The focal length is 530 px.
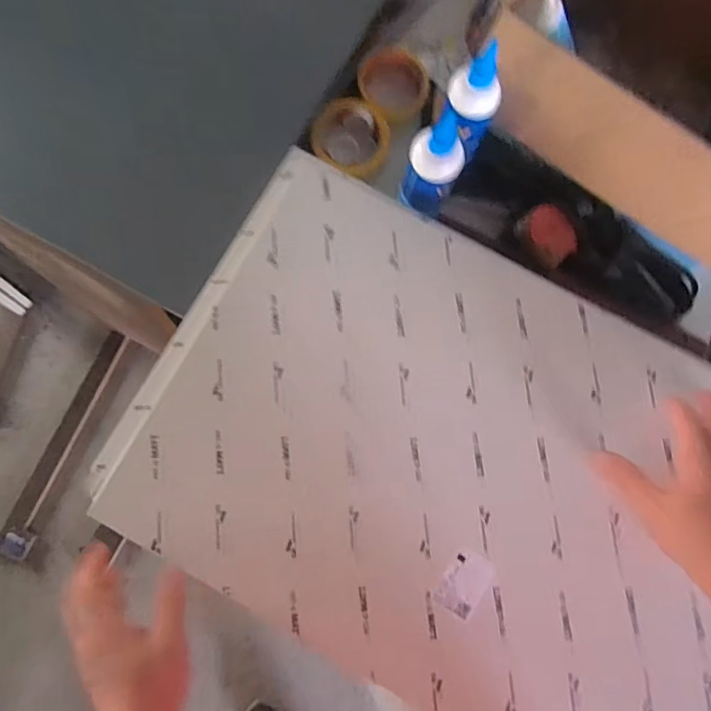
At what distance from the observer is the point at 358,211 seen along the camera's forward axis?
55.2 cm

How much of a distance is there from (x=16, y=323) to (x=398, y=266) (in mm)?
1263

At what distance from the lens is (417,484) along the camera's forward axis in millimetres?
512

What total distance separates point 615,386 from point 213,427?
1.332 ft

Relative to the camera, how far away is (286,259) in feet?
1.77

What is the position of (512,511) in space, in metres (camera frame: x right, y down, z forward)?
(0.151, 0.151, 0.516)

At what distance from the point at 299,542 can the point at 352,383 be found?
15.9 cm

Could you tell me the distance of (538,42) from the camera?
1.705 ft

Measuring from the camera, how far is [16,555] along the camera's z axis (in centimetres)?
127.9

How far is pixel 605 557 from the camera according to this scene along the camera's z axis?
516 millimetres

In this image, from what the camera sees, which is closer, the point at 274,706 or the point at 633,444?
the point at 633,444

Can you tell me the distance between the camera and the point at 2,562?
4.214 feet

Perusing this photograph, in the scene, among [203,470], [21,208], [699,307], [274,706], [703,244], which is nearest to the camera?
[203,470]

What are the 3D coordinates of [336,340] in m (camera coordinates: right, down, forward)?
(-0.020, -0.016, 0.532)

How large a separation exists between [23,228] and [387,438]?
3.364ft

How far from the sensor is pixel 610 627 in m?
0.51

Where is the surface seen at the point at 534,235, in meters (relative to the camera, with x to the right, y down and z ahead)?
(0.214, -0.145, 0.637)

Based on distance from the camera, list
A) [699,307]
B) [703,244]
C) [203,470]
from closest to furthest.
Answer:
[203,470] < [703,244] < [699,307]

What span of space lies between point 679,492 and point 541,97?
16.27 inches

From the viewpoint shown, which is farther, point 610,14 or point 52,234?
point 52,234

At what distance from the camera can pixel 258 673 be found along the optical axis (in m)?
1.28

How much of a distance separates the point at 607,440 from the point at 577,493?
0.06 m

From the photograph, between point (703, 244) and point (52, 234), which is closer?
point (703, 244)
